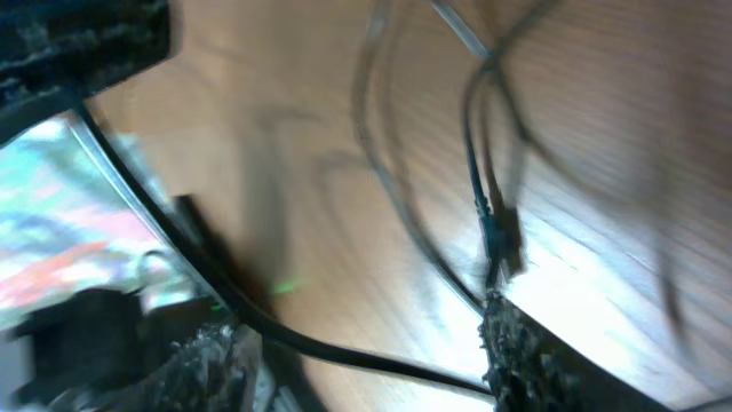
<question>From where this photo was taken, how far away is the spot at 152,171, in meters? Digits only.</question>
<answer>0.632</answer>
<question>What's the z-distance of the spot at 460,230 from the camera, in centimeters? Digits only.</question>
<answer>20.6</answer>
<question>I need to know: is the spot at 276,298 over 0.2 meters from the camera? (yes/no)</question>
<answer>Yes.</answer>
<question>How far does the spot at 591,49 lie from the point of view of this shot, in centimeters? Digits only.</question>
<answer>15.6</answer>
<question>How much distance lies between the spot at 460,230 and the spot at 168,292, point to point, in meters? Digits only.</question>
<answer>0.351</answer>
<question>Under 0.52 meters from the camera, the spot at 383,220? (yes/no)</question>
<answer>Yes.</answer>
